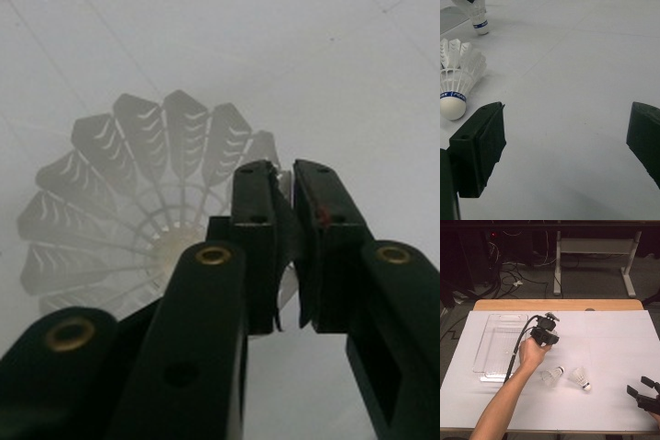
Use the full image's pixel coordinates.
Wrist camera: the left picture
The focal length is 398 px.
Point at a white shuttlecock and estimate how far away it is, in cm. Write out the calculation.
Location: (138, 204)
Edges: (37, 295), (208, 108)
Apparent size = √((208 − 37)² + (295 − 108)²) = 253 px
Actual size ≈ 10.5 cm
Distance = focal length × actual size / apparent size = 398 × 10.5 / 253 = 16.5 cm
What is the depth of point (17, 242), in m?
0.157
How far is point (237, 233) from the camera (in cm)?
8.3
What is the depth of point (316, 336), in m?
0.162
